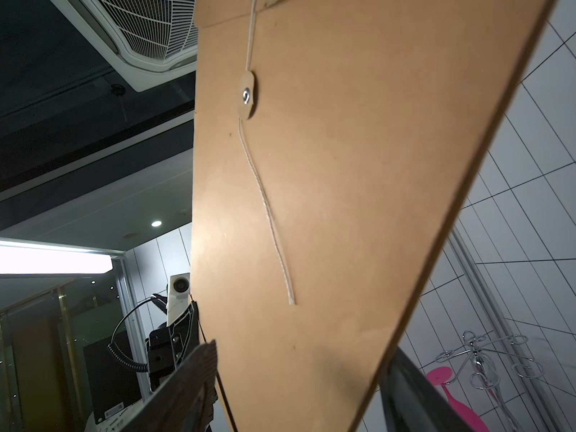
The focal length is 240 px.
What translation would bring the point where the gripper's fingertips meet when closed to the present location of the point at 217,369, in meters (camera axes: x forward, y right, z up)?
(-0.005, -0.031, -0.002)

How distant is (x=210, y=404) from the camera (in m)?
0.09

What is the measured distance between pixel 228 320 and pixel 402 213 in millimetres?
179

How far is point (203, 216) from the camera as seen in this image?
0.25m

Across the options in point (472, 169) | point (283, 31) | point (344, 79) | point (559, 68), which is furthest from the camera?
point (559, 68)

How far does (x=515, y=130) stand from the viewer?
0.46m

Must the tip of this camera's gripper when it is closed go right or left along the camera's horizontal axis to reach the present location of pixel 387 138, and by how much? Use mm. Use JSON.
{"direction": "right", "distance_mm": 21}

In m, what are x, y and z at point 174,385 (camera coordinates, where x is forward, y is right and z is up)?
(0.071, -0.032, -0.045)

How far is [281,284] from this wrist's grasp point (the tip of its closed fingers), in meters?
0.03

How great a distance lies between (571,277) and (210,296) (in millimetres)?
681

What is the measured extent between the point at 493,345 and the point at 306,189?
3.014 feet

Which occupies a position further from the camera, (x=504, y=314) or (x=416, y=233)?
(x=504, y=314)

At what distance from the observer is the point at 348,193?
7.7cm

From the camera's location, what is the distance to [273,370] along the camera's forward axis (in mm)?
134

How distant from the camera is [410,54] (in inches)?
2.16

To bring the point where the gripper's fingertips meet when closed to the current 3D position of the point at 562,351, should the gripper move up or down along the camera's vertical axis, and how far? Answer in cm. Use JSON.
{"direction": "down", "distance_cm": 24.6}

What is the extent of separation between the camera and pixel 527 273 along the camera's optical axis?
55.2 centimetres

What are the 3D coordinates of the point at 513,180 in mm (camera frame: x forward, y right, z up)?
(501, 490, 72)

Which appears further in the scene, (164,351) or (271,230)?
(164,351)

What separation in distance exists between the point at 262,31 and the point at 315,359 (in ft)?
0.49

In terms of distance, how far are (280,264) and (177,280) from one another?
0.997ft

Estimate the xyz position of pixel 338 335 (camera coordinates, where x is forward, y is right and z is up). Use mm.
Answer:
(87, 18, -40)

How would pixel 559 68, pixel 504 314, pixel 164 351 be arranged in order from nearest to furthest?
pixel 164 351
pixel 559 68
pixel 504 314

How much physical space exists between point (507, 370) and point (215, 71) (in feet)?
3.24

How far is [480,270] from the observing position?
705 mm

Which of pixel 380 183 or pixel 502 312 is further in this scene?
pixel 502 312

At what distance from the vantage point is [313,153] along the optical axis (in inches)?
3.66
